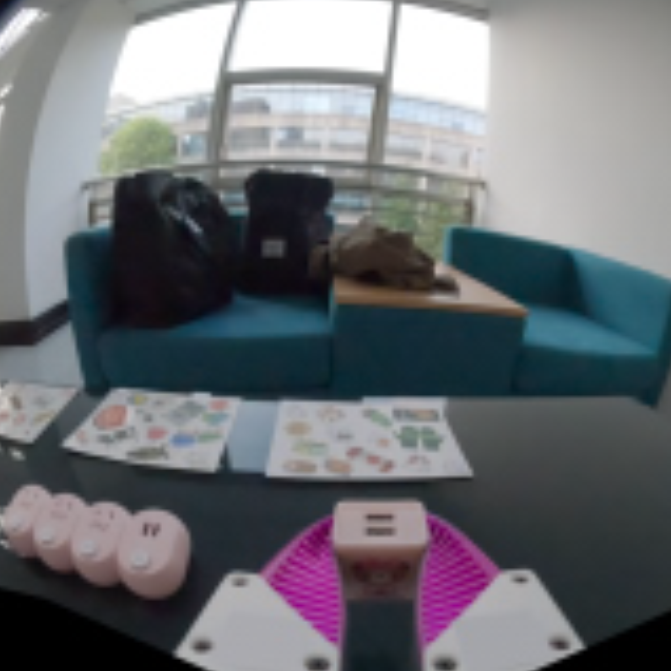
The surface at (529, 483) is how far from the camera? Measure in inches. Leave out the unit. 12.9
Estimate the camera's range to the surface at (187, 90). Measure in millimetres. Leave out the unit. 2396
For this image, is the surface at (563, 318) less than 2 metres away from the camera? yep
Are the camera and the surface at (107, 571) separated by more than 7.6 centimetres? yep
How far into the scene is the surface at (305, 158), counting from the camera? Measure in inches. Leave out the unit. 105.3
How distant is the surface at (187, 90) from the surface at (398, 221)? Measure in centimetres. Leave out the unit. 217.6
